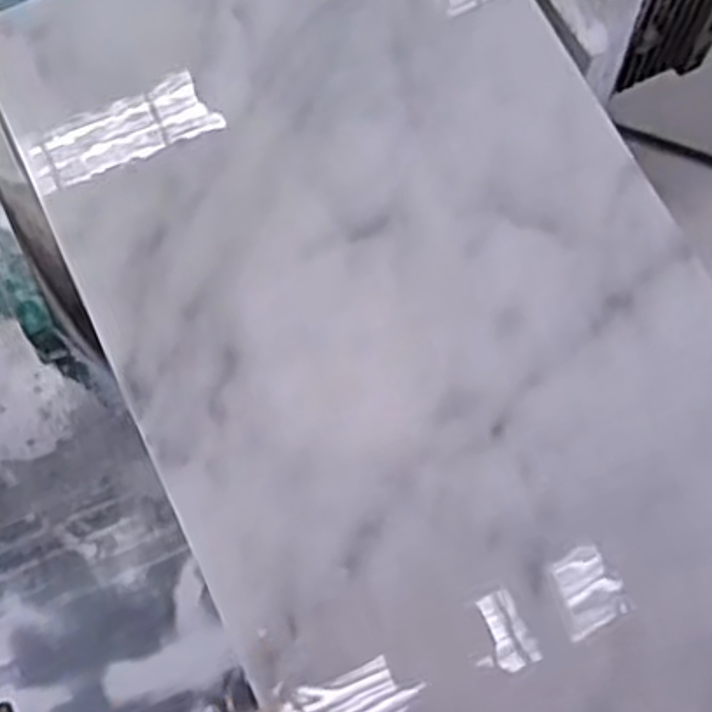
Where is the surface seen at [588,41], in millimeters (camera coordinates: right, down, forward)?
(145, -196, 674)

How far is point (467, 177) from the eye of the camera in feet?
1.95

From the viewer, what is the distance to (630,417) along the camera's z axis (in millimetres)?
554

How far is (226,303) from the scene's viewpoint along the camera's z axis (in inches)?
23.05

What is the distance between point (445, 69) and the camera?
2.005 feet

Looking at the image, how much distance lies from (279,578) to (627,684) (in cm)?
17.3

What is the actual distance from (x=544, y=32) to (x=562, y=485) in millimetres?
256

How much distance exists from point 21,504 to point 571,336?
92.1 centimetres

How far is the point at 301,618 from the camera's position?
1.771 ft

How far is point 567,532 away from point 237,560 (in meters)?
0.16

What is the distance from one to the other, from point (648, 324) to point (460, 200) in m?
0.12

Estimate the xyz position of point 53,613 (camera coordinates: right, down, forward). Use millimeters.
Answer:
(-352, 298, 1279)

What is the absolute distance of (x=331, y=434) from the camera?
0.56m

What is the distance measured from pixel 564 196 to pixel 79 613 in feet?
2.97

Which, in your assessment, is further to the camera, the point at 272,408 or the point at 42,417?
the point at 42,417

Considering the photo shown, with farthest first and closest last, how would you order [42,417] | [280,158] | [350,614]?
[42,417]
[280,158]
[350,614]

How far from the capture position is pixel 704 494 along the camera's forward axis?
538mm

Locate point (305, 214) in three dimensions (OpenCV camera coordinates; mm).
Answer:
(-28, -78, 593)

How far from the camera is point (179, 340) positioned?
22.94 inches

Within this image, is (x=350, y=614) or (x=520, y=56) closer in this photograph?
(x=350, y=614)

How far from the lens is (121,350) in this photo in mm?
584

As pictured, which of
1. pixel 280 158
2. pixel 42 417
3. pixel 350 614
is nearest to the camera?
pixel 350 614
